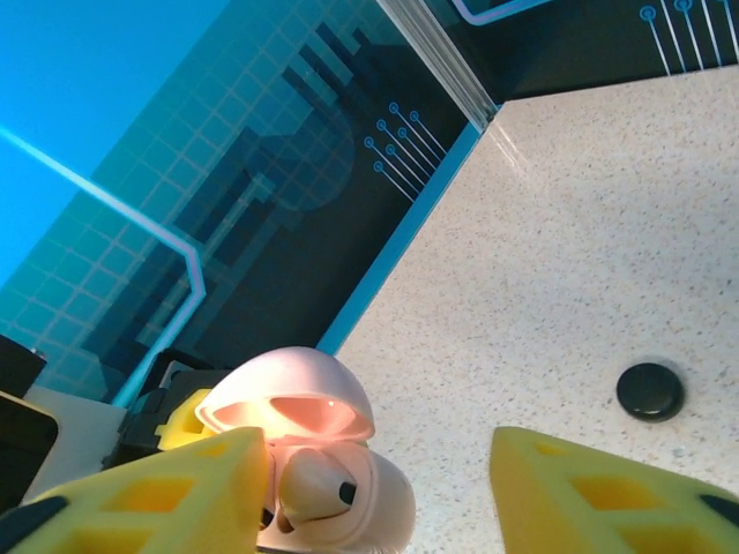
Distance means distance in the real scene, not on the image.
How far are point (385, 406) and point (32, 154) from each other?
52.1 centimetres

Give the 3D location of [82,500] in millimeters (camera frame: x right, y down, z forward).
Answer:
(-41, 31, 63)

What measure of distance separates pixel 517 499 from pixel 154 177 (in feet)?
2.073

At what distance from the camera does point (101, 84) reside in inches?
21.50

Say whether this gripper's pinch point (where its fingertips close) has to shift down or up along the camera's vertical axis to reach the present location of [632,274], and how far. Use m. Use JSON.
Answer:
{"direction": "up", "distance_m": 0.042}

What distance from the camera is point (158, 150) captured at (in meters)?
0.593

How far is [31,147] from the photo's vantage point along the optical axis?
0.525 metres

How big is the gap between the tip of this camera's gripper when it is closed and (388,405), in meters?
0.494

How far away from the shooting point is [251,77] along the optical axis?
0.631 metres

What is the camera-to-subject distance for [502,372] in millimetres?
484

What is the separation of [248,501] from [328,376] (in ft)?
0.088

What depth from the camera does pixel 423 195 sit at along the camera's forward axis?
2.648ft

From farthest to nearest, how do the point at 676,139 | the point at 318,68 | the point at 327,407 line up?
the point at 318,68 > the point at 676,139 > the point at 327,407

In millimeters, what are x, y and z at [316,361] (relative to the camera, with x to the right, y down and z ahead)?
(-11, 17, 95)

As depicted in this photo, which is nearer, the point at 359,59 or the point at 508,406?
the point at 508,406

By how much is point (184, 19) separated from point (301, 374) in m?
0.642

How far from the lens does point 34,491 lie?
132 millimetres

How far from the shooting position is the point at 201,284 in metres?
0.659

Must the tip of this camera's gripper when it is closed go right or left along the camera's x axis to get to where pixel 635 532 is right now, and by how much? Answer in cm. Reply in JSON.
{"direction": "right", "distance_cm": 3.3}

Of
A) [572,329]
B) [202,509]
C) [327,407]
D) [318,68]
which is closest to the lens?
[202,509]

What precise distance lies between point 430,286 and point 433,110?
13.63 inches

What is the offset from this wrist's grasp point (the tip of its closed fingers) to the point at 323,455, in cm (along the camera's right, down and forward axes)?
(-1.3, 0.7, 1.5)

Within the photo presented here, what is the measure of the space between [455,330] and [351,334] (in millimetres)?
198

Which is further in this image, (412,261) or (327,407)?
(412,261)

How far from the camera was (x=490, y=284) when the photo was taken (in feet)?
1.859

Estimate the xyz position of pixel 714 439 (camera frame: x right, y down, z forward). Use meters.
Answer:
(0.252, 0.116, 0.329)

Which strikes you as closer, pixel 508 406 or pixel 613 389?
pixel 613 389
